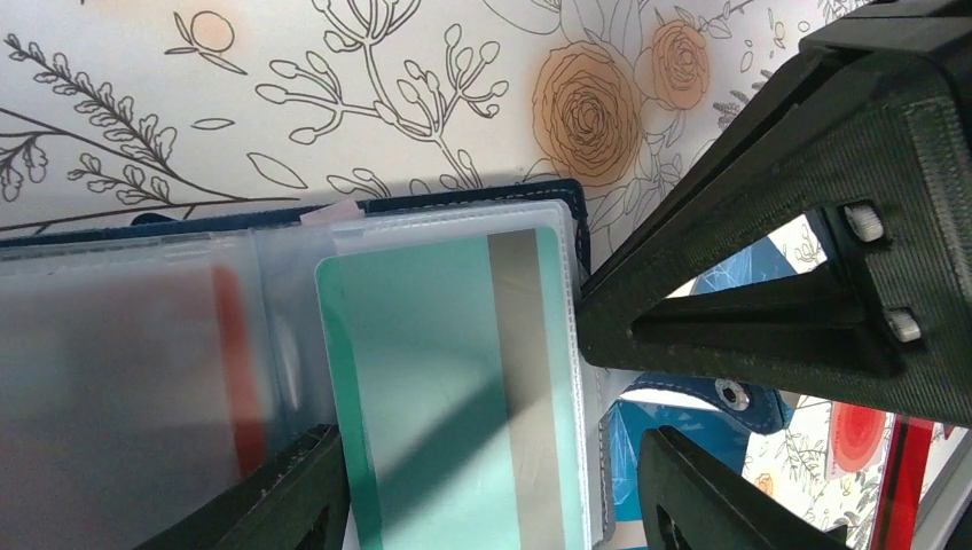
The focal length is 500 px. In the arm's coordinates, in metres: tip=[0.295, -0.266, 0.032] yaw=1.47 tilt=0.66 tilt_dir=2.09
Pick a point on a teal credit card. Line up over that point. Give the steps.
Teal credit card: at (444, 312)
Spot straight below the gripper: (470, 434)
Error right in the image ≈ -0.006 m
Error up in the image ≈ 0.027 m
Image right, in the arm's axes = (cos(yaw), sin(yaw)) = (cos(1.47), sin(1.47)) = (0.101, 0.995)
Image up, in the arm's axes = (-sin(yaw), cos(yaw)) = (-0.995, 0.101)
Move = error right * image right + error up * image up = -0.006 * (0.101, 0.995) + 0.027 * (-0.995, 0.101) = (-0.027, -0.003) m
Target = tip + move = (0.295, -0.266) + (-0.027, -0.003) = (0.268, -0.269) m
Length of the move = sqrt((-0.027)^2 + (-0.003)^2) = 0.027 m
Lined up before the move (within 0.02 m)? 0.027 >= 0.02, so no
